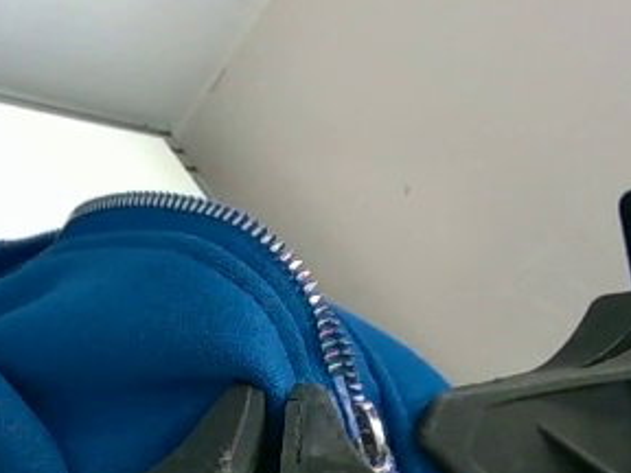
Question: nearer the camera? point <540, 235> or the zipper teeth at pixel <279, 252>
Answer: The zipper teeth at pixel <279, 252>

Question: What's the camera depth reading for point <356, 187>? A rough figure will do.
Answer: 892 mm

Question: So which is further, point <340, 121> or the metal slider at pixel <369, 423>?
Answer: Point <340, 121>

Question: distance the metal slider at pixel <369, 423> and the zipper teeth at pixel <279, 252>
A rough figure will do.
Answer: 36 mm

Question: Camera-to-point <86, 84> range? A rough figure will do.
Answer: 898 mm

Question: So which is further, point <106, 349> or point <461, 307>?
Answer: Point <461, 307>

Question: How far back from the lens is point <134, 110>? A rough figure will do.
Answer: 969 mm

